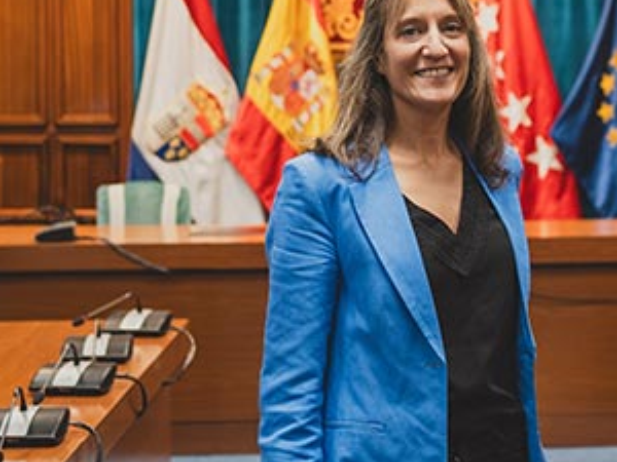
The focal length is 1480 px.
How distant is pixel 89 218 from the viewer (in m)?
6.55

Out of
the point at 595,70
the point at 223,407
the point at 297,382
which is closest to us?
the point at 297,382

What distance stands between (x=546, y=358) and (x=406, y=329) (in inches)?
117

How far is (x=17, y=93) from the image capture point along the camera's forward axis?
697 centimetres

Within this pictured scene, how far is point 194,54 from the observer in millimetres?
6692

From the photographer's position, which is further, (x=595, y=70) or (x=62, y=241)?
(x=595, y=70)

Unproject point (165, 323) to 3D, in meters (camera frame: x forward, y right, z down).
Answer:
(3.70, -0.35, 0.23)

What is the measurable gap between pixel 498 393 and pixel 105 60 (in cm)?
519

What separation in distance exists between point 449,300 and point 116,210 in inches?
150

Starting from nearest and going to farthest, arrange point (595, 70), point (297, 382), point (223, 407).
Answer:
point (297, 382), point (223, 407), point (595, 70)

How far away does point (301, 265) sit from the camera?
6.25 feet

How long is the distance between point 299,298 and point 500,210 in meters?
0.34

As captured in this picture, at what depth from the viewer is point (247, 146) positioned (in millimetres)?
6588

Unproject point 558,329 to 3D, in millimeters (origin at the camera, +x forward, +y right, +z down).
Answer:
(4774, 808, 320)

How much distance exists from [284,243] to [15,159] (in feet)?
17.2

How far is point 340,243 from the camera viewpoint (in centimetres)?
192

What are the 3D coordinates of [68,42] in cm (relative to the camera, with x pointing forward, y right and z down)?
(694, -111, -88)

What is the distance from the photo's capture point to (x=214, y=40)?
671 centimetres

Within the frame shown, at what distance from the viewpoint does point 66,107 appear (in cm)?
696

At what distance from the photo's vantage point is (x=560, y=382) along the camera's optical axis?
15.7ft

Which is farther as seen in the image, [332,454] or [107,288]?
[107,288]

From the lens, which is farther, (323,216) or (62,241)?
(62,241)

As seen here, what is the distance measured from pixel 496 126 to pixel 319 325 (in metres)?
0.42
